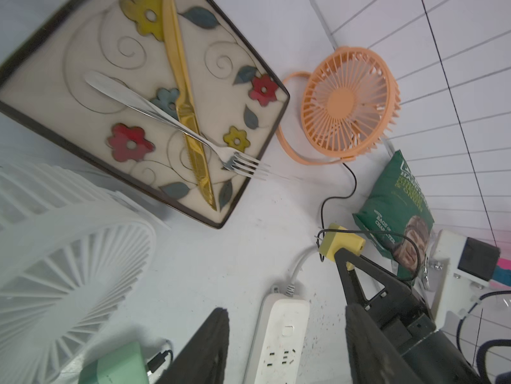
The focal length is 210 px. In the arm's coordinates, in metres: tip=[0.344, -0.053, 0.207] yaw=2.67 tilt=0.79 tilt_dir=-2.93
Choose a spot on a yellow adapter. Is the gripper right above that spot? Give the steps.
Yellow adapter: pixel (340, 244)
Where the gripper would land: (172, 239)
Error right in the picture: about 0.151 m
Error up in the picture: about -0.007 m
Picture right, in the arm's axes = (cos(yaw), sin(yaw)) = (cos(2.67), sin(2.67)) = (-0.891, 0.454)
Picture up, in the arm's axes = (-sin(yaw), cos(yaw)) = (-0.454, -0.891)
Move = error right * picture right + error up * picture up = 0.151 * (-0.891, 0.454) + (-0.007) * (-0.454, -0.891) = (-0.131, 0.075) m
Target = tip + move = (0.344, -0.053) + (-0.131, 0.075) = (0.213, 0.022) m
Distance to move = sqrt((-0.131)^2 + 0.075^2) = 0.151 m
Lined up (within 0.02 m)? 0.151 >= 0.02, so no
